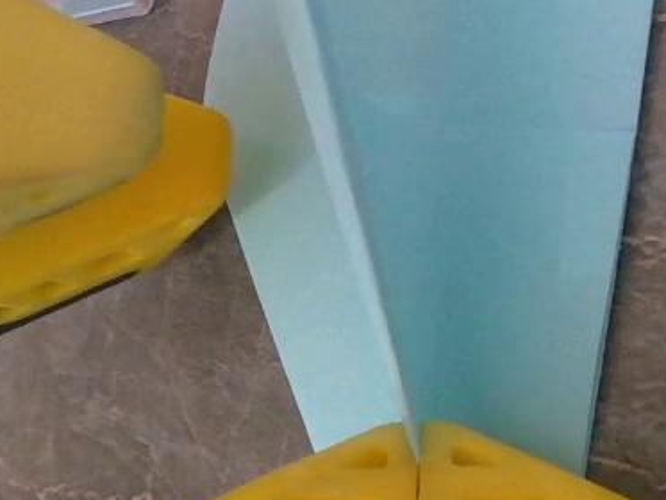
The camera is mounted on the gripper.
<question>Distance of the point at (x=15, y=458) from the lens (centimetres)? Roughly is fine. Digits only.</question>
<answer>20</answer>
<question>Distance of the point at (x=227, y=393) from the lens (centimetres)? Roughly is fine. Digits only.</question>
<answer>14</answer>
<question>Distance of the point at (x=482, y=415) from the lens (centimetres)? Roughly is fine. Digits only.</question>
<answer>10</answer>
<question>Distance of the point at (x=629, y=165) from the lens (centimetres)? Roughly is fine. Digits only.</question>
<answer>8</answer>
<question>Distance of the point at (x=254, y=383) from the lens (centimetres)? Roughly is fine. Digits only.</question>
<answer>13</answer>
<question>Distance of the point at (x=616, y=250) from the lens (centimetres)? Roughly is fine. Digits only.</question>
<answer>8</answer>
